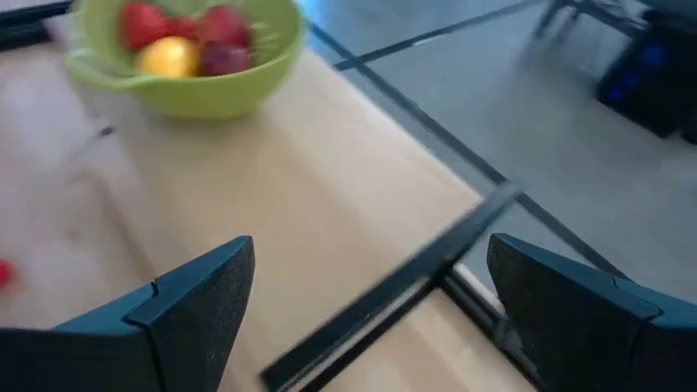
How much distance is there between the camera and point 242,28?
0.915 feet

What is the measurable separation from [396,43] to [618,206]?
156.4 centimetres

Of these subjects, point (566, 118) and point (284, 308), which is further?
point (566, 118)

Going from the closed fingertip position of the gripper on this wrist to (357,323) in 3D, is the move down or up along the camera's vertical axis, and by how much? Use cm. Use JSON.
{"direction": "down", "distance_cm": 4.3}

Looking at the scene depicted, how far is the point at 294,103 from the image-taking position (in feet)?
1.012

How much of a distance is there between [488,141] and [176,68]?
1836 millimetres

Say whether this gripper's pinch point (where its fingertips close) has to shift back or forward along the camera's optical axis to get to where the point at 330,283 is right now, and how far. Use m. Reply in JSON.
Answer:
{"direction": "forward", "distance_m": 0.104}

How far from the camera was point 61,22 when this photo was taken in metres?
0.331

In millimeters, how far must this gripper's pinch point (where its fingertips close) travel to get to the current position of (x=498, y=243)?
37

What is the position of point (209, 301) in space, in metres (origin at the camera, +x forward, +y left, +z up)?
(0.078, 0.030, -0.024)

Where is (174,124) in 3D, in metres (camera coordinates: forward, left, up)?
(0.275, 0.134, 0.055)

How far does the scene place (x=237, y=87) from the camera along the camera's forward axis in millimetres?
220

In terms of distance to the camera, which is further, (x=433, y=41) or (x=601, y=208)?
(x=433, y=41)

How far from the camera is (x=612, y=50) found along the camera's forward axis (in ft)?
8.453

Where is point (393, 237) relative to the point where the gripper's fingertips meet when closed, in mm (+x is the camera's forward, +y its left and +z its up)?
(129, -21, -10)

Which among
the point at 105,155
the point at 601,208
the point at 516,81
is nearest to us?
the point at 105,155

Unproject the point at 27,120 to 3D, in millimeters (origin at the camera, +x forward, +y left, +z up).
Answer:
(441, 401, 94)

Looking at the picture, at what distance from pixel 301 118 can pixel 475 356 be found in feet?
0.902

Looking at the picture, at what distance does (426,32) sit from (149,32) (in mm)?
2503

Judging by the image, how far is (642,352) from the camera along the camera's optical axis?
0.062 m

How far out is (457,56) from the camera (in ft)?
7.578

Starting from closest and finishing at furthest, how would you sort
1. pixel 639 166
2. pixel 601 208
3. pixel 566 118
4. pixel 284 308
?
pixel 284 308
pixel 601 208
pixel 639 166
pixel 566 118

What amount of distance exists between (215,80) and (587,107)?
253.2 centimetres

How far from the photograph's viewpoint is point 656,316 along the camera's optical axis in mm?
61

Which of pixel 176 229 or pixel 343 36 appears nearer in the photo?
pixel 176 229

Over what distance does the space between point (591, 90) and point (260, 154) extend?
2.656 m

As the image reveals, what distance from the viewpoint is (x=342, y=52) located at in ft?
7.129
